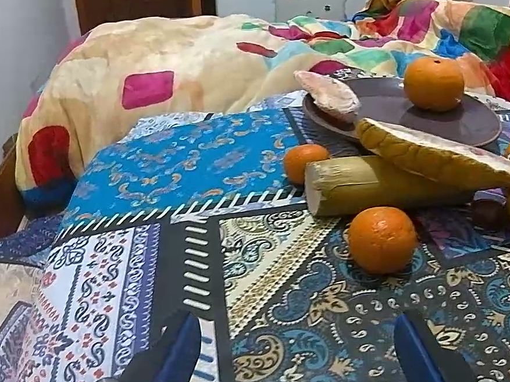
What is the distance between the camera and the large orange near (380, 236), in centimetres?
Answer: 17 cm
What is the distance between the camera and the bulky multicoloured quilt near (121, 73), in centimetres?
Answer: 55 cm
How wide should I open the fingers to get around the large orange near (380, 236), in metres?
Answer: 0.04 m
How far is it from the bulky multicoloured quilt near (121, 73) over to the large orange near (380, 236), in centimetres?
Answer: 59 cm
